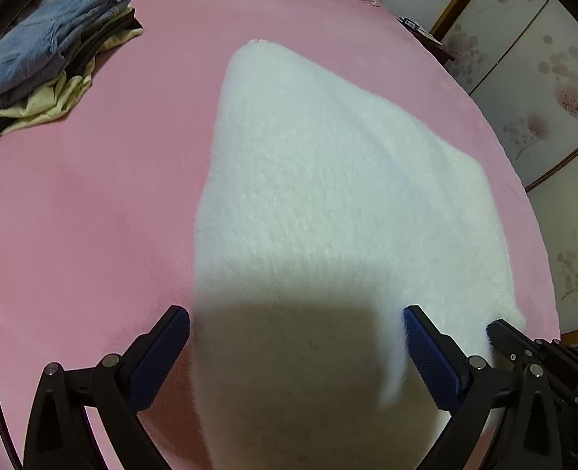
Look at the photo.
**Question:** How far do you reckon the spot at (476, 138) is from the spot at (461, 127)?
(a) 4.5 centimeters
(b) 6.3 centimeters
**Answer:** a

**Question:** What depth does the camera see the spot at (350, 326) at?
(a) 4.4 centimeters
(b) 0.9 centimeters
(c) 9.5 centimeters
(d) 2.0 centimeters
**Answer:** c

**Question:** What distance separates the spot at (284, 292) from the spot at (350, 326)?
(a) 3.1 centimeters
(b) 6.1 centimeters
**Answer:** a

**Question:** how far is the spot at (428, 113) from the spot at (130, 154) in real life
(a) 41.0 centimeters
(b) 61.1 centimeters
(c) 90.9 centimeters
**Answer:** a

